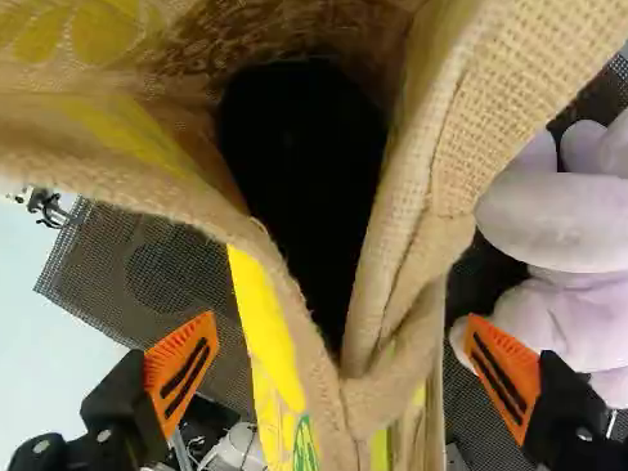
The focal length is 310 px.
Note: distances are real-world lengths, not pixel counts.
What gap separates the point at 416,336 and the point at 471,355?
0.097 m

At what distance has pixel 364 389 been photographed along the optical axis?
80mm

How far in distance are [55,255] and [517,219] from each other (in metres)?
0.517

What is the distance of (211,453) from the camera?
0.685 metres

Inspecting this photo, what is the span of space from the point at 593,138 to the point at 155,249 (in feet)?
1.629

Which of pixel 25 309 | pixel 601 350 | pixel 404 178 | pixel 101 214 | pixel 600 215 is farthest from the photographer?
pixel 25 309

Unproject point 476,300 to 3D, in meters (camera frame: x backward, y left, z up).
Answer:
(-0.363, -0.203, -0.082)

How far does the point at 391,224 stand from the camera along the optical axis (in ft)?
0.246

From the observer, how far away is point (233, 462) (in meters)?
0.667

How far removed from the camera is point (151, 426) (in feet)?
0.379

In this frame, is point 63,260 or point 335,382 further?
point 63,260

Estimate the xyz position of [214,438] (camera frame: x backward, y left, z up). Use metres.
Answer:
(-0.730, 0.239, -0.489)

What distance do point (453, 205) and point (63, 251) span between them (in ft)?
1.550

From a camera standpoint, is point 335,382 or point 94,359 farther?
point 94,359

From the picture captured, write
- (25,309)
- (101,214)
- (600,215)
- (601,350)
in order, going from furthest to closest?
(25,309), (101,214), (601,350), (600,215)

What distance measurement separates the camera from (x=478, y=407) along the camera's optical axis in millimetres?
389

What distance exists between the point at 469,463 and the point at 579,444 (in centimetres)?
42.9

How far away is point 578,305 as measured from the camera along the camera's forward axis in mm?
244

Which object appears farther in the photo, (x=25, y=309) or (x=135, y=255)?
(x=25, y=309)

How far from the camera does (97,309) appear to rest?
41.2 cm

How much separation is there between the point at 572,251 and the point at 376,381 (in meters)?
0.224

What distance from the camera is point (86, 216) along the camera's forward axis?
39.3cm

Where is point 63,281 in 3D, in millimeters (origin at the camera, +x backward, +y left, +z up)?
(-409, 312, -59)
